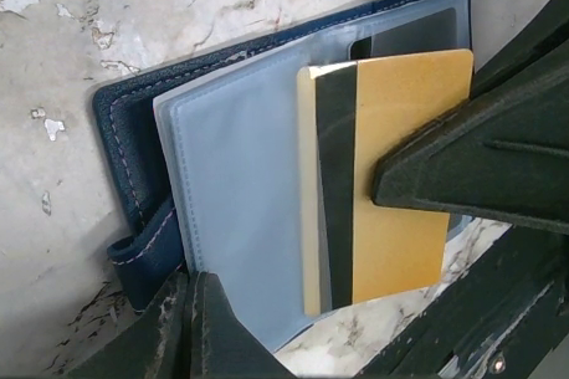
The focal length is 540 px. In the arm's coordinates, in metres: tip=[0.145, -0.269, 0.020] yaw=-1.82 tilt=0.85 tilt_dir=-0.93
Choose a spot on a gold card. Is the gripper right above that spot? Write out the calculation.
Gold card: at (401, 112)
Where the gripper would land: (174, 274)
Error right in the picture ≈ 0.065 m
Error up in the picture ≈ 0.045 m
Picture right, in the arm's axes = (cos(yaw), sin(yaw)) = (cos(-1.82), sin(-1.82)) = (-0.247, -0.969)
Picture up, in the arm's axes = (-sin(yaw), cos(yaw)) = (0.969, -0.247)
Move = error right * picture right + error up * picture up = 0.065 * (-0.247, -0.969) + 0.045 * (0.969, -0.247) = (0.028, -0.074) m
Target = tip + move = (0.145, -0.269) + (0.028, -0.074) = (0.173, -0.343) m
Length of the move = sqrt(0.028^2 + (-0.074)^2) = 0.079 m
Lined up (within 0.02 m)? 0.079 >= 0.02, so no
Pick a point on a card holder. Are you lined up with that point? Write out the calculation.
Card holder: at (124, 123)
Where the gripper would land: (174, 274)
Error right in the picture ≈ -0.016 m
Error up in the picture ≈ 0.044 m
Picture right, in the arm's axes = (cos(yaw), sin(yaw)) = (cos(-1.82), sin(-1.82)) = (-0.247, -0.969)
Picture up, in the arm's axes = (-sin(yaw), cos(yaw)) = (0.969, -0.247)
Move = error right * picture right + error up * picture up = -0.016 * (-0.247, -0.969) + 0.044 * (0.969, -0.247) = (0.047, 0.005) m
Target = tip + move = (0.145, -0.269) + (0.047, 0.005) = (0.192, -0.264) m
Length of the move = sqrt(0.047^2 + 0.005^2) = 0.047 m
Lined up (within 0.02 m)? 0.047 >= 0.02, so no
